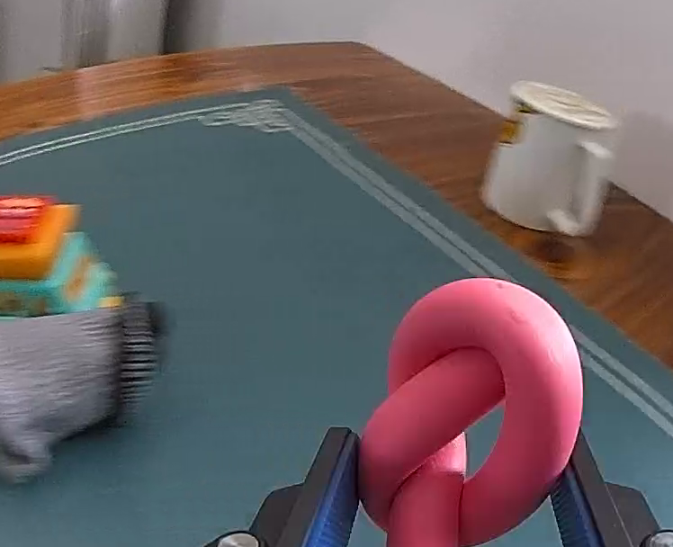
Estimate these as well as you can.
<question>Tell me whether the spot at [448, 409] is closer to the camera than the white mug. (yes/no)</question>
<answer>yes</answer>
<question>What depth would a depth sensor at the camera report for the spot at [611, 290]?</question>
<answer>363 mm</answer>
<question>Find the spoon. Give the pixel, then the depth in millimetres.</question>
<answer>can't see any spoon</answer>
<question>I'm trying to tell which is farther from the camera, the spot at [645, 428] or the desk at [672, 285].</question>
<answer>the desk at [672, 285]</answer>
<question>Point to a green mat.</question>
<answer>[231, 294]</answer>
